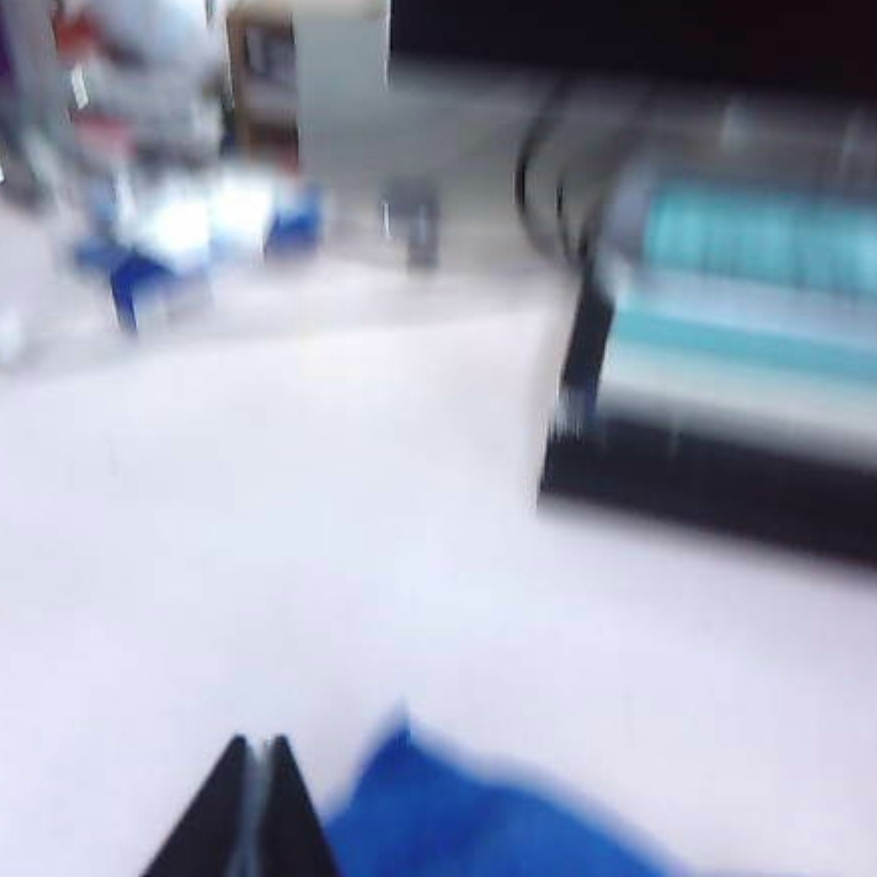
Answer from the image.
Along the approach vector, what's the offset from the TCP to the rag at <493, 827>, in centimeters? Estimated 11.2 cm.
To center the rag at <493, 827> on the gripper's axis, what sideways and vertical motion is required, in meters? Move 0.054 m right and 0.184 m down.
